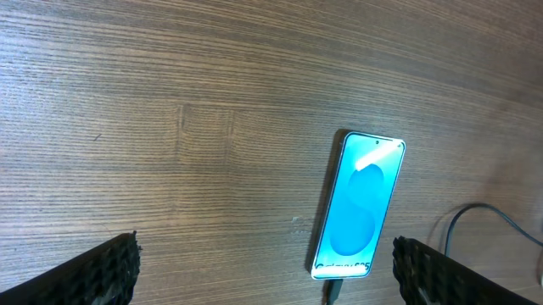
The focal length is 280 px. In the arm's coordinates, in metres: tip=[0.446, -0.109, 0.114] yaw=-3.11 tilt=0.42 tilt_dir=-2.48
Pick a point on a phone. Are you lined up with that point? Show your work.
Phone: pixel (368, 163)
Where the gripper would land: (214, 164)
Error right in the image ≈ 0.140 m
Error up in the image ≈ -0.009 m
Image right, in the arm's axes = (cos(yaw), sin(yaw)) = (cos(-3.11), sin(-3.11)) = (-1.000, -0.032)
Image up, in the arm's axes = (-sin(yaw), cos(yaw)) = (0.032, -1.000)
Move = error right × image right + error up × image up = 0.140 × (-1.000, -0.032) + (-0.009) × (0.032, -1.000) = (-0.140, 0.005) m
Target = tip + move = (0.446, -0.109) + (-0.140, 0.005) = (0.306, -0.104) m
Distance to move = √((-0.140)² + 0.005²) = 0.140 m
Lined up (within 0.02 m)? 0.140 ≥ 0.02, so no
